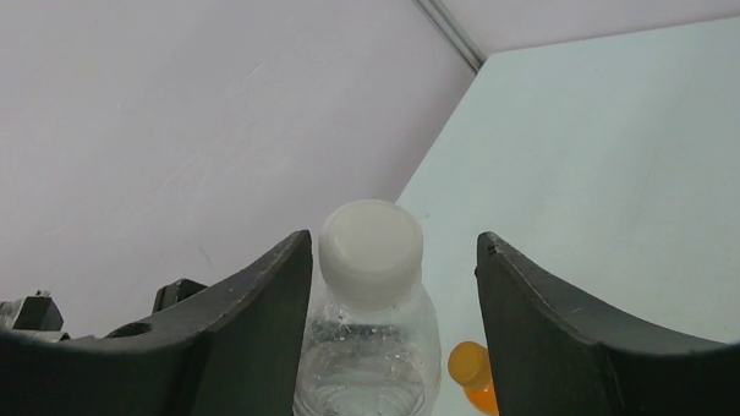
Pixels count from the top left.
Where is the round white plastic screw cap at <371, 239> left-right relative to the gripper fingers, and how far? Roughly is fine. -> 7 mm left
